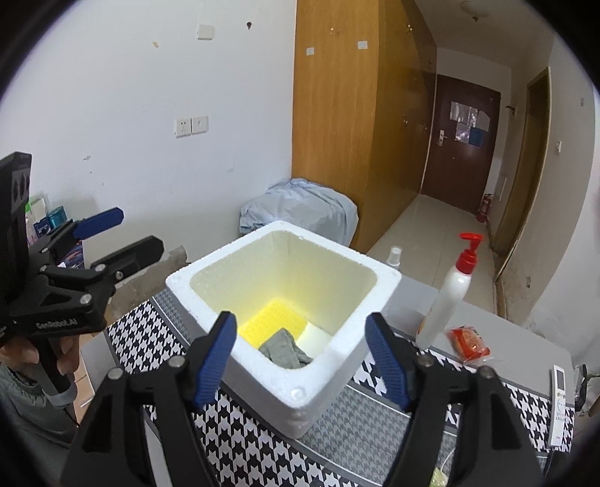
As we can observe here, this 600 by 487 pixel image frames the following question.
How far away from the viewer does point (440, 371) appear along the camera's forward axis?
0.067m

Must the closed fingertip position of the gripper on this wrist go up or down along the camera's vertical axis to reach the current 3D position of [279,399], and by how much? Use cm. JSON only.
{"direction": "down", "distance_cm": 5.3}

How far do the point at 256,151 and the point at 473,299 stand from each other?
6.218ft

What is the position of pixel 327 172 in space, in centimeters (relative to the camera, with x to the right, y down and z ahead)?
(17.7, -54.5, 144.5)

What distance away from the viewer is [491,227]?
219.9 centimetres

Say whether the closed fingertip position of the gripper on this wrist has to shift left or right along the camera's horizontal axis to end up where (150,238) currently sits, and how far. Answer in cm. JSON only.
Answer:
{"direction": "left", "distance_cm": 9.7}

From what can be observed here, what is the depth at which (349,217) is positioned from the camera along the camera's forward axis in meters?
1.363

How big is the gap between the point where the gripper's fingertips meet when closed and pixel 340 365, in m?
0.048

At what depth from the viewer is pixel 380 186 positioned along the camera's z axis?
1544mm

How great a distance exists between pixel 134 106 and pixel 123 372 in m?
1.080

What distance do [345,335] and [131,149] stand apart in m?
1.067

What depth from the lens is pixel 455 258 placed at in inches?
72.66

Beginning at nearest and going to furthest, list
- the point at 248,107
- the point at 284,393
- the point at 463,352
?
the point at 284,393 → the point at 463,352 → the point at 248,107

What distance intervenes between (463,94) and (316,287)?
3790mm

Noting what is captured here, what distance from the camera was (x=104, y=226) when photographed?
165mm

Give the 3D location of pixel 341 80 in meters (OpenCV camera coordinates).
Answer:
(0.242, -1.029, 1.054)

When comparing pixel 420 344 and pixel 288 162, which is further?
pixel 288 162

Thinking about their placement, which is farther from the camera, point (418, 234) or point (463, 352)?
point (418, 234)

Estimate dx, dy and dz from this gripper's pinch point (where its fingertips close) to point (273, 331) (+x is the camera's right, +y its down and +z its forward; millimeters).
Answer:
(-39, 71, 180)

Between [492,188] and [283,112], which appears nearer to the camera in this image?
[283,112]

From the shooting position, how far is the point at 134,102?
60.8cm

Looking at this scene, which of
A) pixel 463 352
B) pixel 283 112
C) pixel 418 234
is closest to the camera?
pixel 463 352

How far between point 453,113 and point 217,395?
12.779 ft

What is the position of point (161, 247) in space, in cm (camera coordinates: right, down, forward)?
(-9.3, -0.5, 13.4)

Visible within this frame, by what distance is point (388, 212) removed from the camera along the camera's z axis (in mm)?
1995

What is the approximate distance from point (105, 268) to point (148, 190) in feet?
3.339

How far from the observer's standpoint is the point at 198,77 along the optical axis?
0.775m
